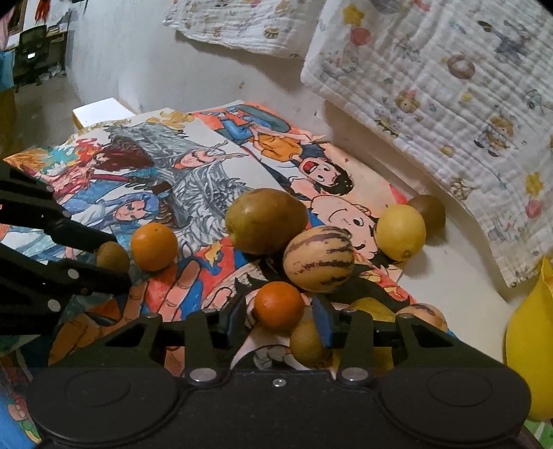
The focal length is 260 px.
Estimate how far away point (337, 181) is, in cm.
33.2
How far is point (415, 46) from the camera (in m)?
0.215
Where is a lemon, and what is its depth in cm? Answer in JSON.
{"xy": [400, 232], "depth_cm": 23.1}
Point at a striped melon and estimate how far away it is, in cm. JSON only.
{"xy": [320, 259], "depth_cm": 16.7}
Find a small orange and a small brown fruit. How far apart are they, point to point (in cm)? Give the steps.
Small orange: at (279, 306), depth ~ 16.0 cm
Small brown fruit: at (308, 345), depth ~ 14.9 cm
Gap in the image plane ~ 2.9 cm
Depth gap = 16.0 - 14.9 = 1.1 cm
Straight-line distance = sqrt(gap in the image plane**2 + depth gap**2) = sqrt(2.9**2 + 1.1**2) = 3.1 cm
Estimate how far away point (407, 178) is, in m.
0.323
